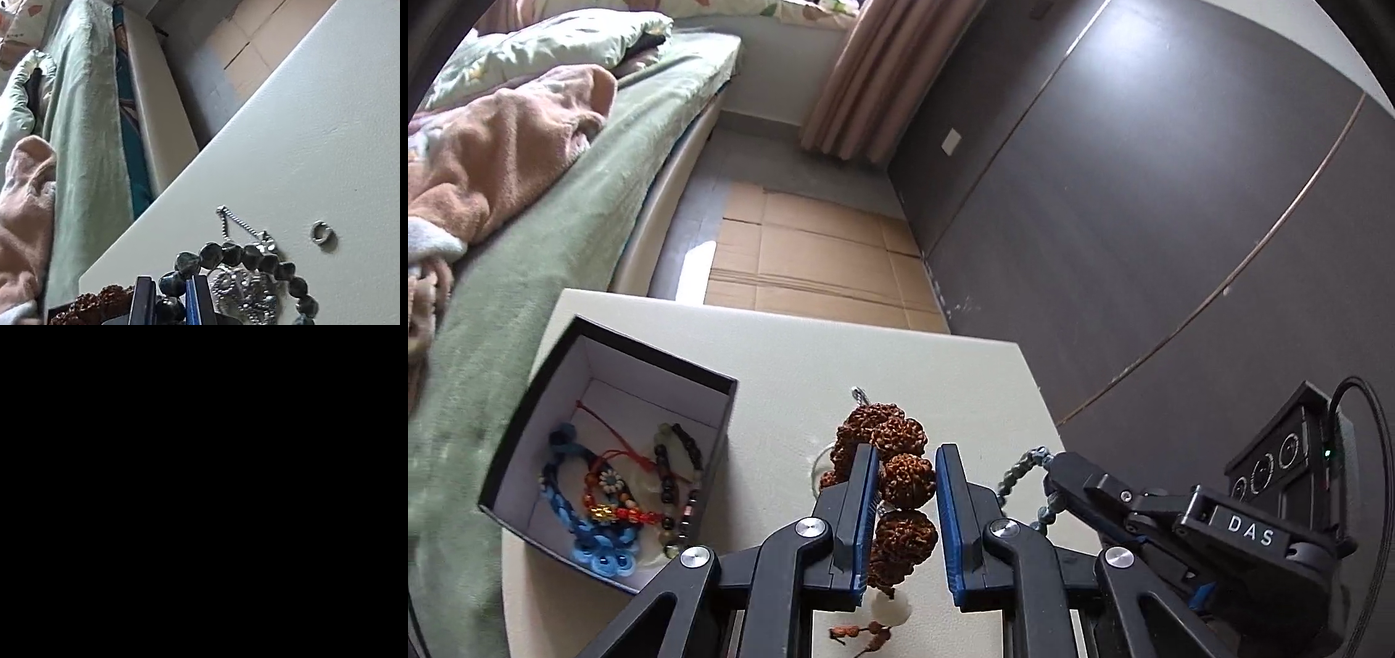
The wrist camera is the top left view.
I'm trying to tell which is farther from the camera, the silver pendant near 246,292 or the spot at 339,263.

The silver pendant near 246,292

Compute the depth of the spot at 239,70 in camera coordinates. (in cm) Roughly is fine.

111 centimeters

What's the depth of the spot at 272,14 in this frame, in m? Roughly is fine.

1.08 meters

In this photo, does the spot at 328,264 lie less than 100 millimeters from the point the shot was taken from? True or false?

False

